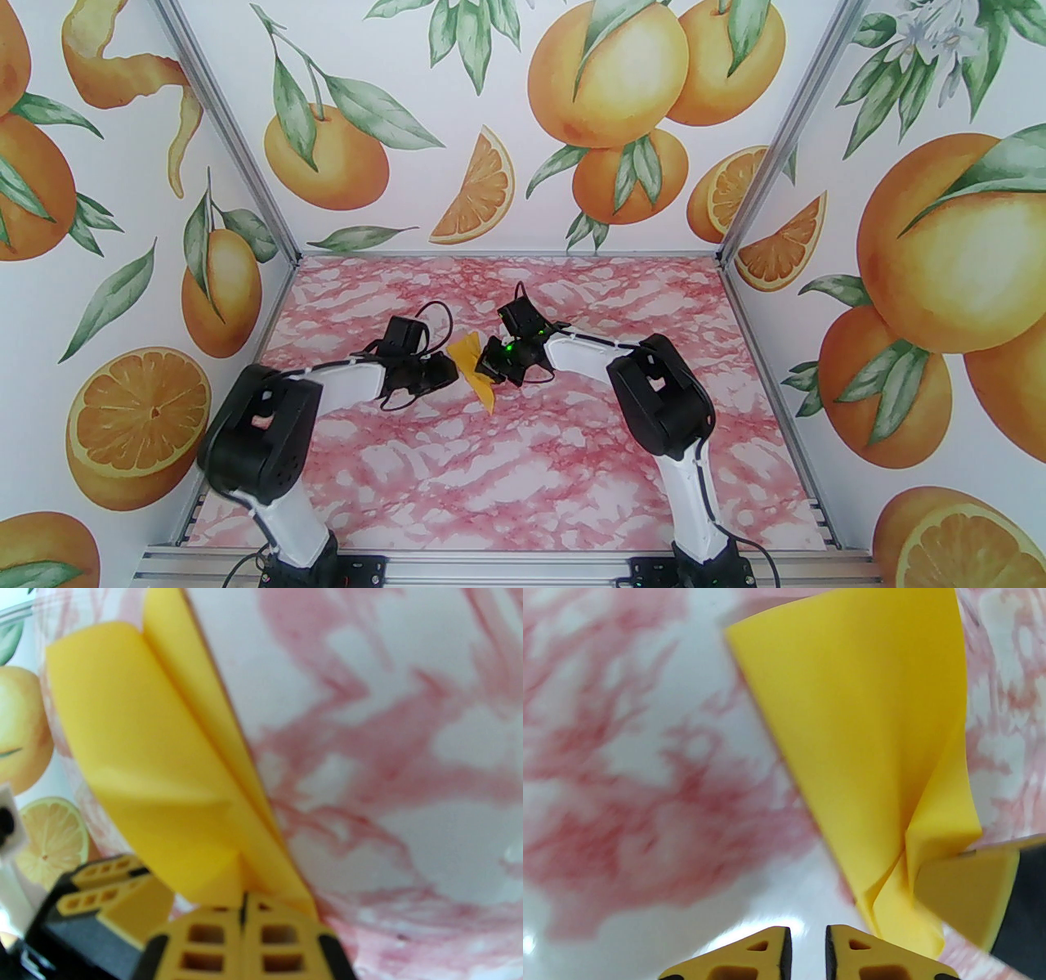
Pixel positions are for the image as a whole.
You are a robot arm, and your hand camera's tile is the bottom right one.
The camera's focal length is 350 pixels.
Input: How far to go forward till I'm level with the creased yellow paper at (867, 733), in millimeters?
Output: Depth-wise, along the approach, the creased yellow paper at (867, 733) lies in front of the fingers by 48 mm.
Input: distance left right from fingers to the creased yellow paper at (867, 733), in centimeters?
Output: The left/right gap between the gripper fingers and the creased yellow paper at (867, 733) measures 2.8 cm to the right.
